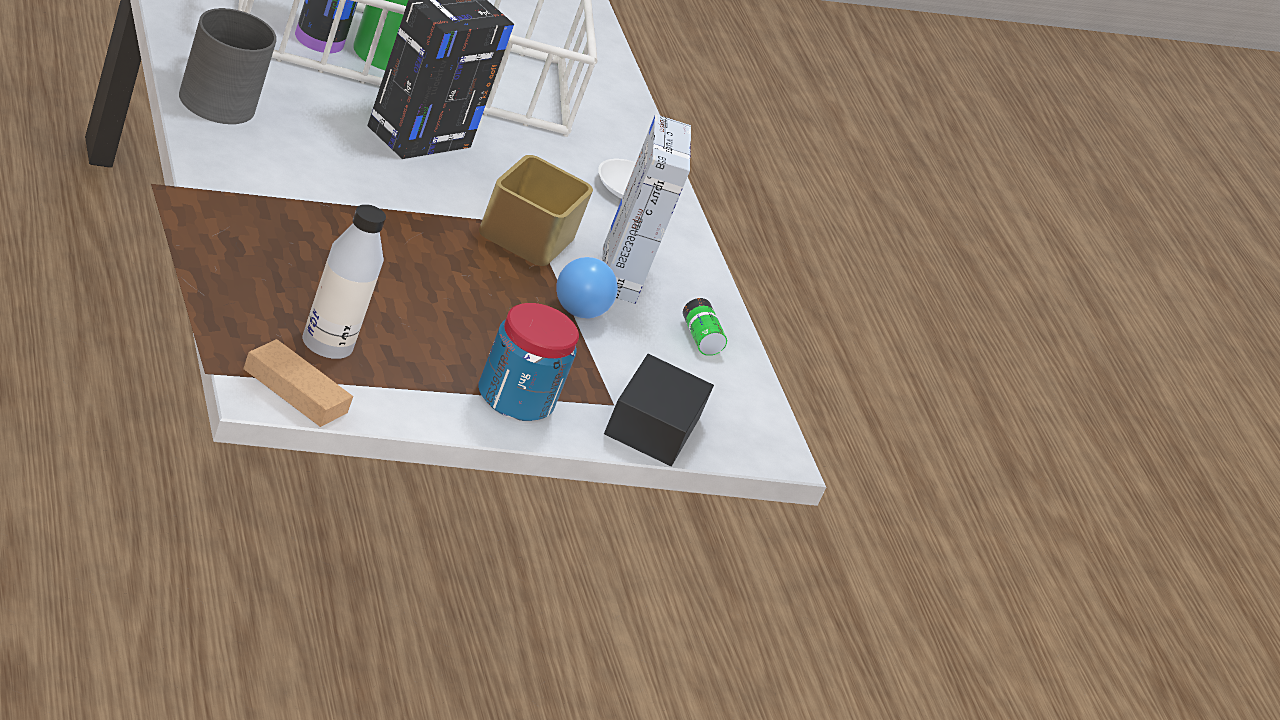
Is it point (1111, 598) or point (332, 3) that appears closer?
point (332, 3)

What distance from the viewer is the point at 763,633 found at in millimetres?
4112

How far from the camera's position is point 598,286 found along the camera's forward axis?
9.368 ft

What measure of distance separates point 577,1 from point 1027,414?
1691mm

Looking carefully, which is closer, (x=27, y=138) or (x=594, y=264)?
(x=594, y=264)

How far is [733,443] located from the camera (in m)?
2.802

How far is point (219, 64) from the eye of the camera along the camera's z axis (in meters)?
2.928

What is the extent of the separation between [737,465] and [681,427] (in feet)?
0.311

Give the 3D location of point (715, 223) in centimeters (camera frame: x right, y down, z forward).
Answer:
(14.2, -25.6, 506.4)

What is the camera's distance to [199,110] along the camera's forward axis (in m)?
2.963

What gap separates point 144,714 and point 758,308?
1684 mm

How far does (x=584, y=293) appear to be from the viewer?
2853 mm

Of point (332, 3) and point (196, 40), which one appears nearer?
point (196, 40)

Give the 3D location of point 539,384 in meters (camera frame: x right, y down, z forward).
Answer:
(-0.100, 0.024, 2.676)

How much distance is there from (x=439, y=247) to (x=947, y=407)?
2058mm

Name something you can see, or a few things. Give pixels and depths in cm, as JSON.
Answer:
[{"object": "jar", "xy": [529, 362], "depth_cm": 266.0}, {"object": "bin", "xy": [535, 210], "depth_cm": 292.1}]

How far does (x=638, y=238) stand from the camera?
2.908 meters

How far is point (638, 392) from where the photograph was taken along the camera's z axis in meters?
2.735
